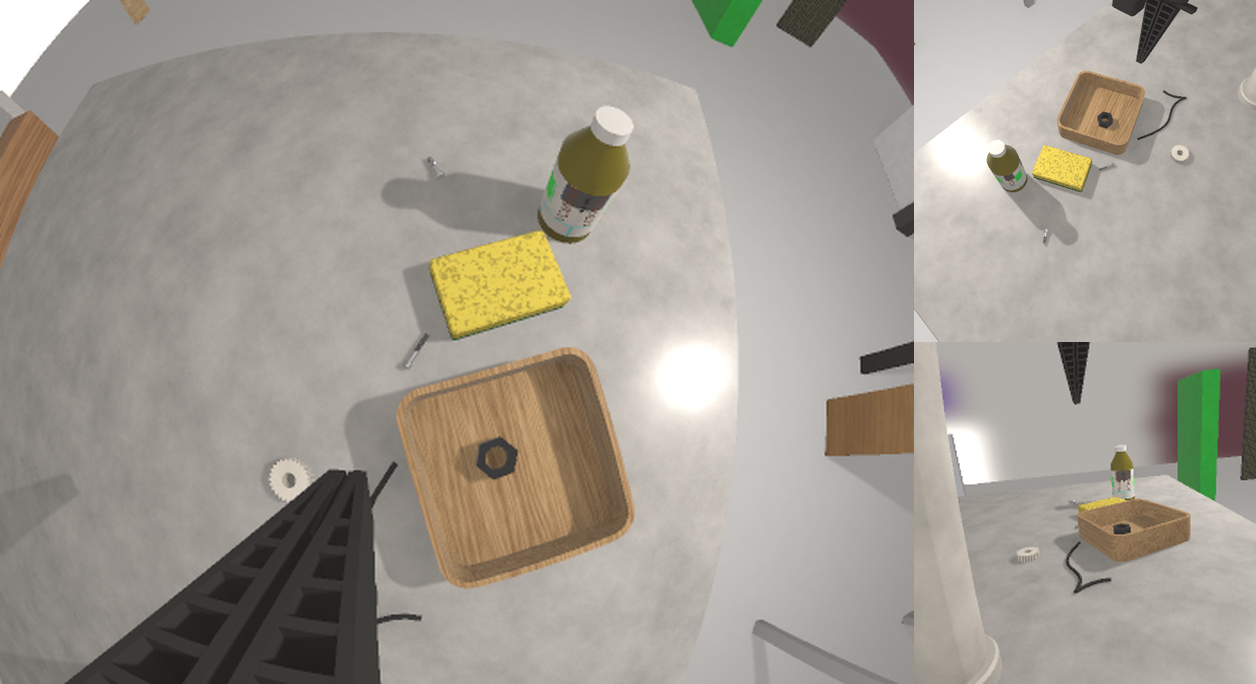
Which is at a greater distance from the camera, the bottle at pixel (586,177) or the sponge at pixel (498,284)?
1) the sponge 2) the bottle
1)
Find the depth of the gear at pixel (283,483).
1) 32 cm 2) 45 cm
1)
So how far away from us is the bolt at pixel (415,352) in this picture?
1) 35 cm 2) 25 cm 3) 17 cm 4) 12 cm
1)
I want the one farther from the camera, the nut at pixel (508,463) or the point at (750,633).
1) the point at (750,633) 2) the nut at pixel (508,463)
1)
